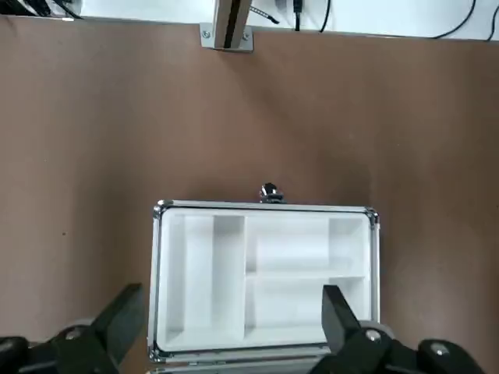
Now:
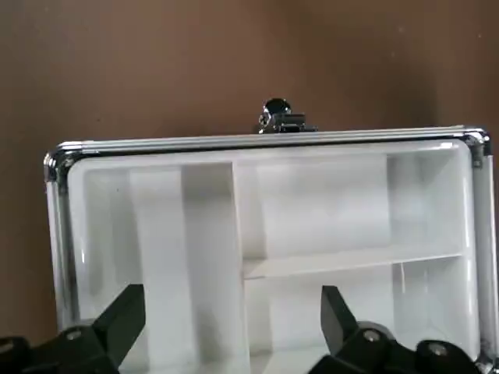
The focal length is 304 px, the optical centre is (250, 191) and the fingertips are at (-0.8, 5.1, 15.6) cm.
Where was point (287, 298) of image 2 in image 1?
[267, 295]
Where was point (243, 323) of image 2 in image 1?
[240, 308]
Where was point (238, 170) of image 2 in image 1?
[247, 221]
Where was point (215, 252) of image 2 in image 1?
[228, 264]
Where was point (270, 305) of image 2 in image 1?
[256, 299]
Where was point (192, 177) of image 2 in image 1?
[220, 221]
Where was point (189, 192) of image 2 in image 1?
[217, 228]
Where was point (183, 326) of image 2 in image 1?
[205, 306]
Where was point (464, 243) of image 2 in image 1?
[366, 270]
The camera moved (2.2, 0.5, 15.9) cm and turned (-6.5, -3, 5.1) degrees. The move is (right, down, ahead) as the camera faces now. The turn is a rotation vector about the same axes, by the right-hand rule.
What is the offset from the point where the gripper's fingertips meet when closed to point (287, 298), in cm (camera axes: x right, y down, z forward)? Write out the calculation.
Same point in image 1: (267, 295)
Lens distortion: small
Corrected for the turn = (267, 295) rotated by (6.5, 3, -5.1) degrees = (290, 256)
Disparity in y = 256 - 298 = -42 px
Pixels from centre = 256 - 191 = 65 px
Depth = (focal length · move down - pixels from centre · move ahead) / disparity = (304 · 0.5 - 65 · 15.9) / (-42) = (152 - 1033.5) / (-42) = -881.5 / (-42) = 21.0 cm
Right of the camera = (x - centre x) · depth / focal length = (287 - 250) · 21.0 / 304 = 2.6 cm
Down from the camera = (y - centre y) · depth / focal length = (298 - 191) · 21.0 / 304 = 7.4 cm
Offset = (right, down, depth) - fingertips = (2.6, 7.4, 21.0) - (-0.8, 5.1, 15.6) = (3.4, 2.3, 5.4) cm
Between the fingers? no
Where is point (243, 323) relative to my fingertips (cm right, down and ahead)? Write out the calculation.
Same point in image 1: (240, 308)
Lens distortion: small
Corrected for the turn = (240, 308) rotated by (6.5, 3, -5.1) degrees = (265, 270)
Disparity in y = 270 - 323 = -53 px
Pixels from centre = 270 - 191 = 79 px
Depth = (focal length · move down - pixels from centre · move ahead) / disparity = (304 · 0.5 - 79 · 15.9) / (-53) = (152 - 1256.1) / (-53) = -1104.1 / (-53) = 20.8 cm
Right of the camera = (x - centre x) · depth / focal length = (243 - 250) · 20.8 / 304 = -0.5 cm
Down from the camera = (y - centre y) · depth / focal length = (323 - 191) · 20.8 / 304 = 9.0 cm
Offset = (right, down, depth) - fingertips = (-0.5, 9.0, 20.8) - (-0.8, 5.1, 15.6) = (0.3, 3.9, 5.2) cm
Between the fingers? no
